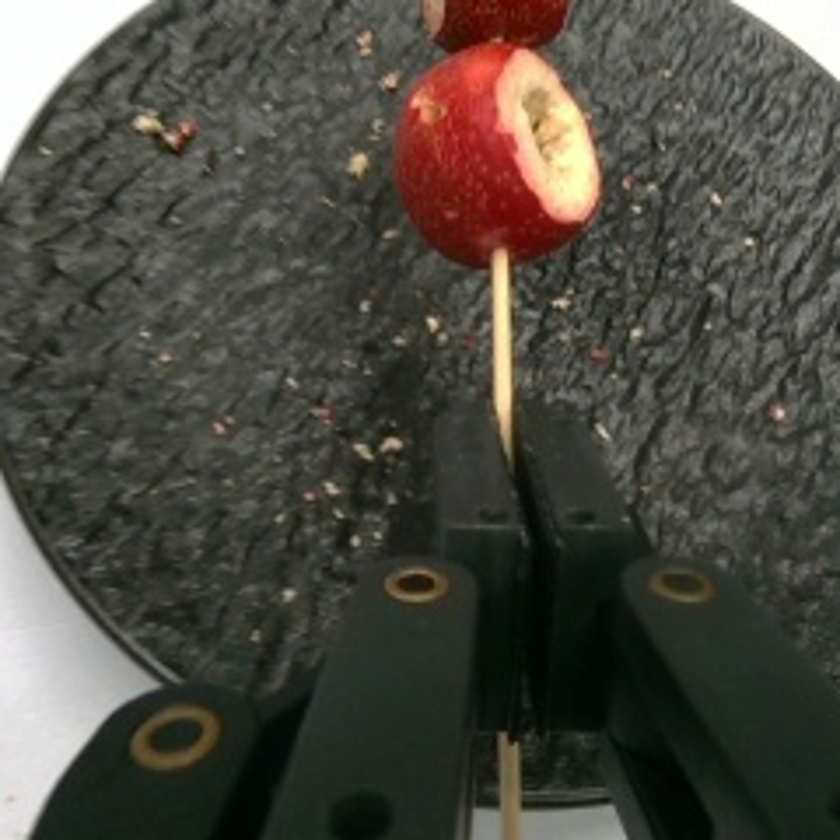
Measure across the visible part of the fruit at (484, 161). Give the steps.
Actual span ≈ 2.6 cm
Opposite edges: (403, 202), (578, 114)
Apparent span = √((578 - 403)² + (202 - 114)²) = 196 px
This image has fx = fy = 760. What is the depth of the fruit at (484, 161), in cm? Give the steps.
Depth = focal length · actual span / apparent span = 760 · 2.6 / 196 = 10.1 cm
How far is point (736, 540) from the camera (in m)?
0.148
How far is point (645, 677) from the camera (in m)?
0.065
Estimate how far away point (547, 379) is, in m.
0.163
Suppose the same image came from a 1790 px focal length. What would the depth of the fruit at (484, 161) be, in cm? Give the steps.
Depth = focal length · actual span / apparent span = 1790 · 2.6 / 196 = 23.7 cm
